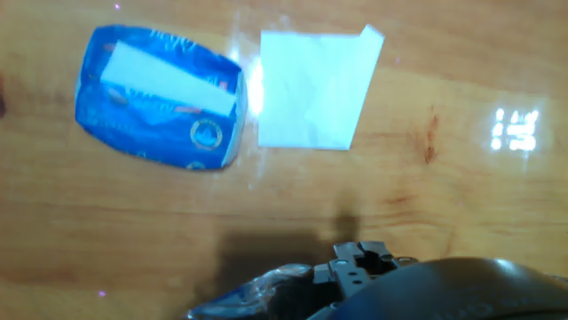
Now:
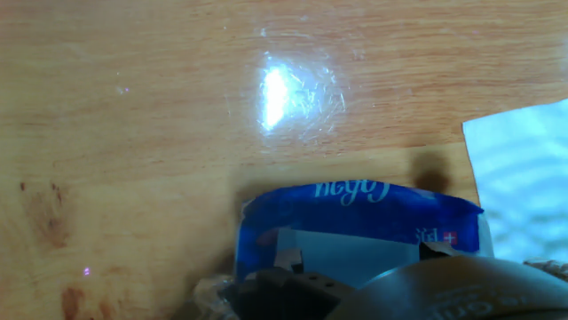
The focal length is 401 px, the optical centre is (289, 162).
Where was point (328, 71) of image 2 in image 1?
out of view
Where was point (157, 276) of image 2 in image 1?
[40, 69]
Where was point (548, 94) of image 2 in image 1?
[318, 33]
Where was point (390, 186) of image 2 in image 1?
[197, 44]
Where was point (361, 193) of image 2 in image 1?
[180, 43]
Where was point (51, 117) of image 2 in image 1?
out of view
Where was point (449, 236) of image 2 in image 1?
[222, 84]
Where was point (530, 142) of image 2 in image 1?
[299, 58]
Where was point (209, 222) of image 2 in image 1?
[84, 45]
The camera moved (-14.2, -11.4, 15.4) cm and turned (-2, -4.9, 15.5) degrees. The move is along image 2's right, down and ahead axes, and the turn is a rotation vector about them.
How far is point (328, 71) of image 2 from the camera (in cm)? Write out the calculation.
Same point in image 1: out of view, so can't triangulate
Depth ~ 25.6 cm
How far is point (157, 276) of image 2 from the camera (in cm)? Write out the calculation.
Same point in image 1: (40, 69)
Lens distortion: small
With the camera's turn undone = (40, 69) rotated by (2, 4.9, -15.5) degrees = (67, 122)
Disparity in y = 122 - 276 = -154 px
Pixels from centre = 122 - 162 = -40 px
Depth = (focal length * move down - pixels from centre * move ahead) / disparity = (401 * (-11.4) - (-40) * 15.4) / (-154) = (-4571.4 - (-616)) / (-154) = -3955.4 / (-154) = 25.7 cm
